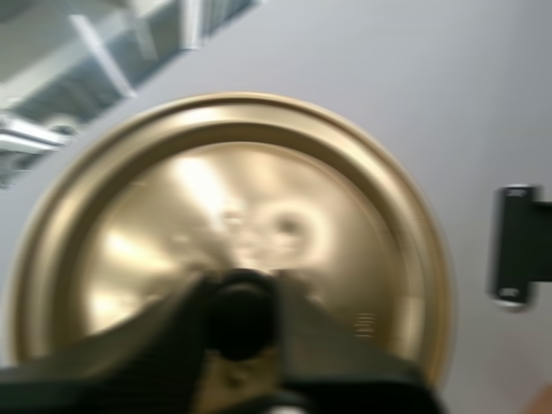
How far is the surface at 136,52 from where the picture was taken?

Approximately 285.1cm.

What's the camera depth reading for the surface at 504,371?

That's 56.8cm.

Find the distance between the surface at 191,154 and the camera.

Around 15.7cm.

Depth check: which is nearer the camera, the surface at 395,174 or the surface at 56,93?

The surface at 395,174 is closest.

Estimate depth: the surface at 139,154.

14.9cm.

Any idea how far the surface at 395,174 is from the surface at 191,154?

Close to 9.4cm.

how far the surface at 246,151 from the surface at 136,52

Somewhere around 323.0cm.

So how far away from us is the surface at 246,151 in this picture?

Somewhere near 15.9cm.

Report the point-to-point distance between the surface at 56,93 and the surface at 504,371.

About 325.8cm, straight-line.

